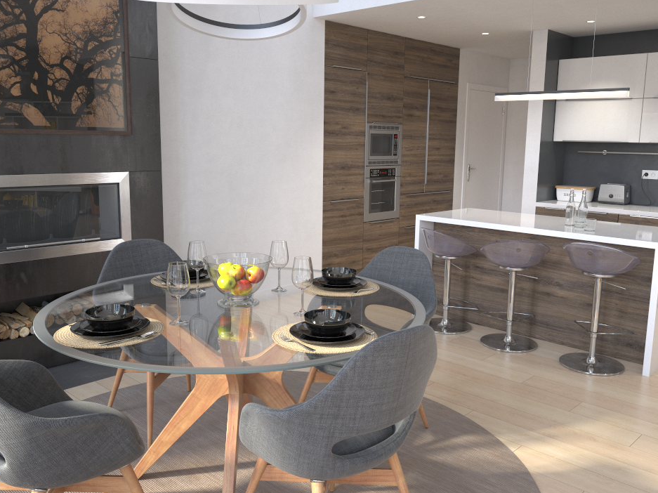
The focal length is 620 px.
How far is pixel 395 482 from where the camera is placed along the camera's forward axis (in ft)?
7.12

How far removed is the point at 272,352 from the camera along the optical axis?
1955mm

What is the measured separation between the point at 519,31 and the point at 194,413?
5073 mm

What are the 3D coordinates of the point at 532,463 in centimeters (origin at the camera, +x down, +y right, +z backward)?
(99, 92, -281)

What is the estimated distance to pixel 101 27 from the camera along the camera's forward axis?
3.85 metres

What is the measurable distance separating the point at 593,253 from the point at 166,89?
10.4 feet

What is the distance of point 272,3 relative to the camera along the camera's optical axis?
203 cm

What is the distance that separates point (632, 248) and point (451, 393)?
160 centimetres

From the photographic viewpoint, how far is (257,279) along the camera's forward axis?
8.02 feet

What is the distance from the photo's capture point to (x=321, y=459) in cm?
186

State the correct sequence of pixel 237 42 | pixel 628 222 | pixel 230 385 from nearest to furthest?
1. pixel 230 385
2. pixel 237 42
3. pixel 628 222

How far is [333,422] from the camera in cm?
181

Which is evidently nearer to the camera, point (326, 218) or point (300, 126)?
point (300, 126)

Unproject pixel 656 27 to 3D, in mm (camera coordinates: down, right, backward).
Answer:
(-2022, 3025, -5709)

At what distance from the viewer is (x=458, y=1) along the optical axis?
189 inches

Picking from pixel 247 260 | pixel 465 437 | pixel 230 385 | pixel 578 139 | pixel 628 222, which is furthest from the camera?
pixel 578 139

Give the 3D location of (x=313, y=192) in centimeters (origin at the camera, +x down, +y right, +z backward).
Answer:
(-51, -14, -582)

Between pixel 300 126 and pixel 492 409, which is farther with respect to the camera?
pixel 300 126

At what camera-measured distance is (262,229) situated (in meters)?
5.43

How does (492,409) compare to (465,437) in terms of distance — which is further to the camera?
(492,409)

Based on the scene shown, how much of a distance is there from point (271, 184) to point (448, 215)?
5.13ft

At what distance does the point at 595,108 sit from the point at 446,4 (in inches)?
79.3

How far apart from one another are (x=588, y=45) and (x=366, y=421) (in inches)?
222
